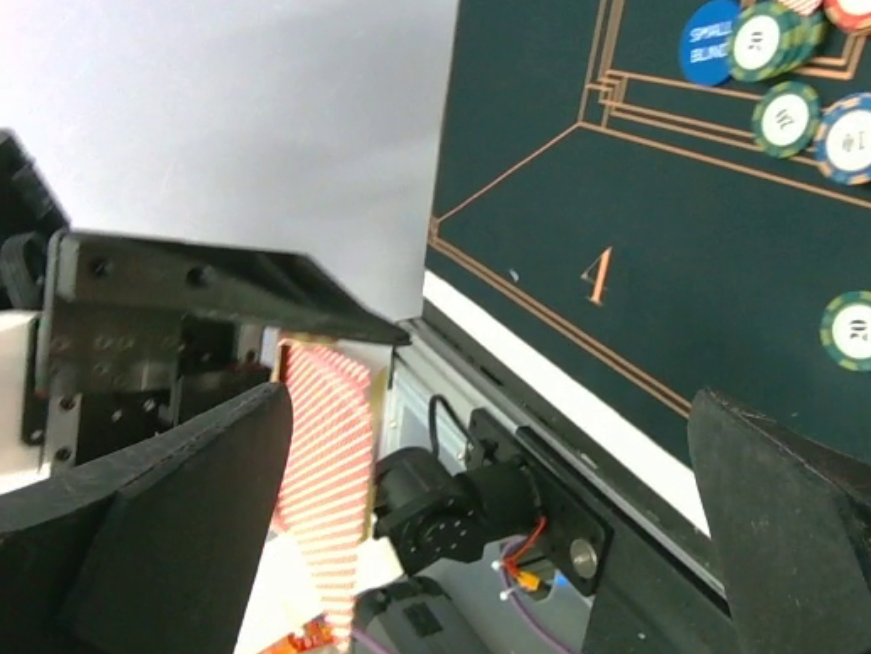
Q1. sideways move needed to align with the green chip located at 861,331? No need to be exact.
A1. 18cm to the right

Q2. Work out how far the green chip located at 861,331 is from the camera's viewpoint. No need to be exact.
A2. approximately 32cm

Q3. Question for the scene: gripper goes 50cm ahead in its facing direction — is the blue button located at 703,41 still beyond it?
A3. no

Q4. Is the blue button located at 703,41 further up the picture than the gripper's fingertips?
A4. yes

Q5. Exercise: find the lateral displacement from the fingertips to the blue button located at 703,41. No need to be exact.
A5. 12cm to the right

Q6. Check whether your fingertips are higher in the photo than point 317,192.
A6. no

